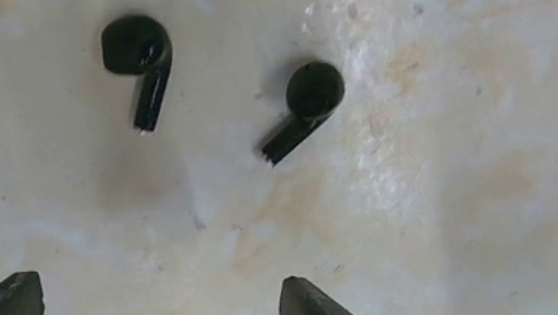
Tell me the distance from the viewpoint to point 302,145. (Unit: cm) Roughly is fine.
19
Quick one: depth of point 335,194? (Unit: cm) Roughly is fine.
20
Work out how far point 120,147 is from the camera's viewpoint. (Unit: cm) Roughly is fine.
18
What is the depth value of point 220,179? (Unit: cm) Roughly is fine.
19
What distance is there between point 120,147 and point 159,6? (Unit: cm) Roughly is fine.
4
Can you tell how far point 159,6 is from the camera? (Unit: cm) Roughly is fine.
17
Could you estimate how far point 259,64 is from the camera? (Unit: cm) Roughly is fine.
18
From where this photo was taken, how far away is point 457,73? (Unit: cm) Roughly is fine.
19
